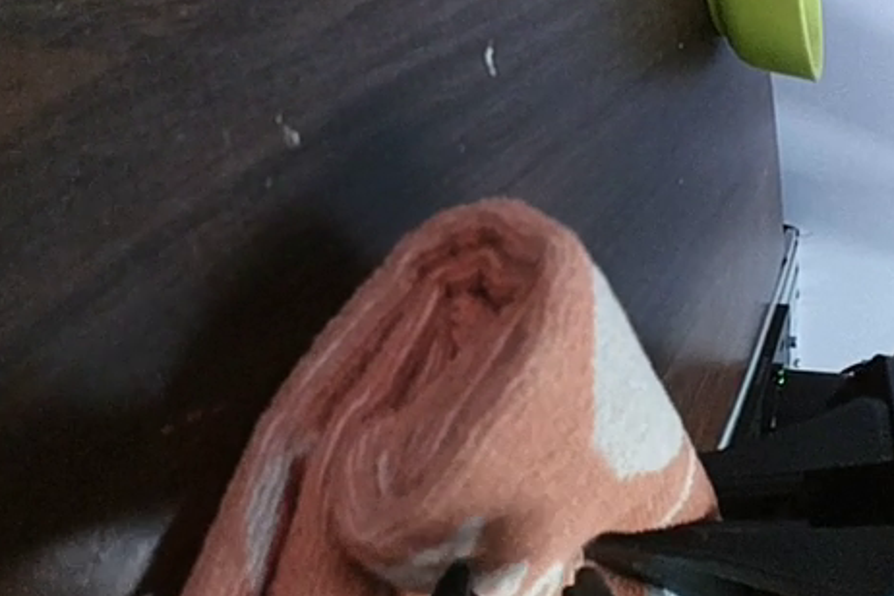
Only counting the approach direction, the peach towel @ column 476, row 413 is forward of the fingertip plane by 0.5 centimetres.
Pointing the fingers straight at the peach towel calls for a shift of 0.6 centimetres to the left and 3.3 centimetres up.
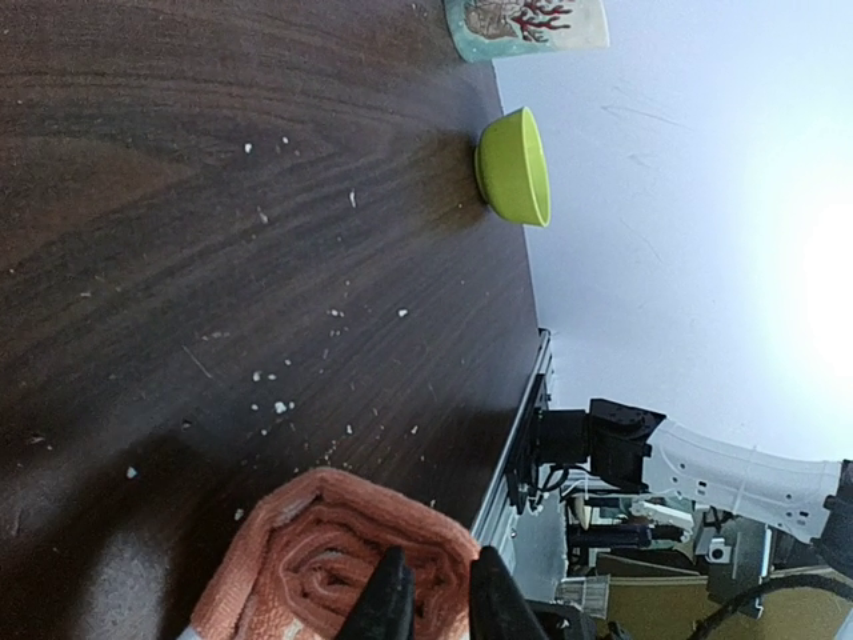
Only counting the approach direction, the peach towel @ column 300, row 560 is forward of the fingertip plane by 0.8 centimetres.
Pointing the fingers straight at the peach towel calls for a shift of 3.8 centimetres to the left and 1.3 centimetres down.
